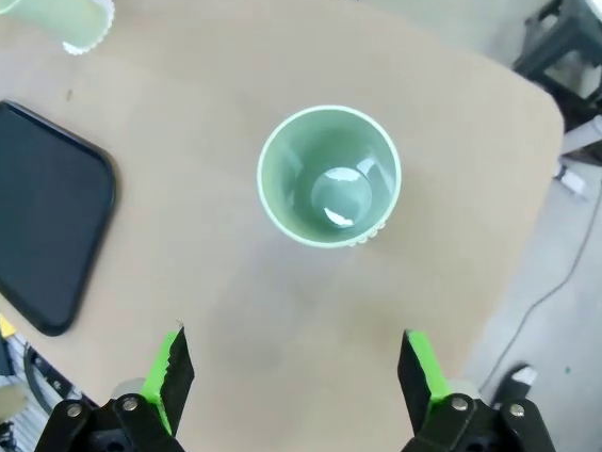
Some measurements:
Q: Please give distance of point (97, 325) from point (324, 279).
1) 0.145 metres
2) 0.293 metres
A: 2
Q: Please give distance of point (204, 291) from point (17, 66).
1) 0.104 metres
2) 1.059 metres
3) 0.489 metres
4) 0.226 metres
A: 3
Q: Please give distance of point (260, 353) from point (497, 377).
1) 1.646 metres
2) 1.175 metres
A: 2
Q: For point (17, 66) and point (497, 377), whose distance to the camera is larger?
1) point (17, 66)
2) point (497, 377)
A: 2
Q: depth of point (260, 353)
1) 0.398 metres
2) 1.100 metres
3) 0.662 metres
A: 1
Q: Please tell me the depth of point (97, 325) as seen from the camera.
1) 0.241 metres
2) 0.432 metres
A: 2
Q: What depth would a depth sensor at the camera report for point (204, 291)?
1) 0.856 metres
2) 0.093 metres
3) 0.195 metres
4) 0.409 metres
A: 4
